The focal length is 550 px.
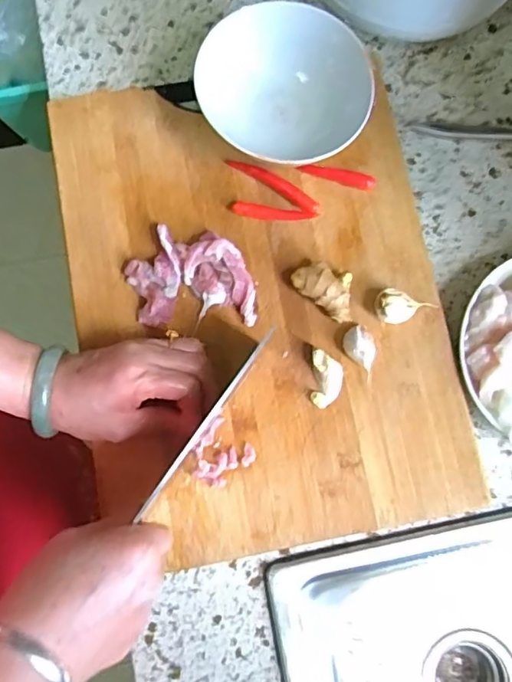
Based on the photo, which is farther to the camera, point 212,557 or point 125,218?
point 125,218

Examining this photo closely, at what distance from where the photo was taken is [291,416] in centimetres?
42.5

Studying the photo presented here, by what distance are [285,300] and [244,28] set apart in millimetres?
216

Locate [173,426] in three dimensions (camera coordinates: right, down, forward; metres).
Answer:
(-0.061, 0.064, 0.408)

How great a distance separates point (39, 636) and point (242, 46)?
42.7 cm

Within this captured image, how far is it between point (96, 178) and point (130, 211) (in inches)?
1.68

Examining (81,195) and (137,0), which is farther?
(137,0)

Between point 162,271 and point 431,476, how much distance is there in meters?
0.263

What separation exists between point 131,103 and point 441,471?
1.303 ft

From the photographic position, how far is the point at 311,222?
0.458 m

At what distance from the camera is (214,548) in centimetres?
40.7

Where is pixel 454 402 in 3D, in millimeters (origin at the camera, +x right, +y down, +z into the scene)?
(157, 49, 433)

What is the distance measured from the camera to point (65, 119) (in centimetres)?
47.4

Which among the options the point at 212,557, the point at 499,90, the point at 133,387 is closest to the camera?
the point at 133,387

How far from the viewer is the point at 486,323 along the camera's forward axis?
1.412 feet

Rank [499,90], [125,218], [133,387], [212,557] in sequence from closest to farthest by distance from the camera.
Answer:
[133,387] → [212,557] → [125,218] → [499,90]

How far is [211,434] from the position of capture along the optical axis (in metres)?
0.416

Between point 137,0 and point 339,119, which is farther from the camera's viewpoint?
point 137,0

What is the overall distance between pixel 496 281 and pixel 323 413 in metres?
0.180

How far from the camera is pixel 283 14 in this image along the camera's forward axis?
42.6cm

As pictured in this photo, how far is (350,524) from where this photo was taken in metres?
0.410

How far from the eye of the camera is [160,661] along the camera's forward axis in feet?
1.354

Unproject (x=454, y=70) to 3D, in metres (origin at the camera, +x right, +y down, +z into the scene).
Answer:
(0.186, -0.255, 0.515)
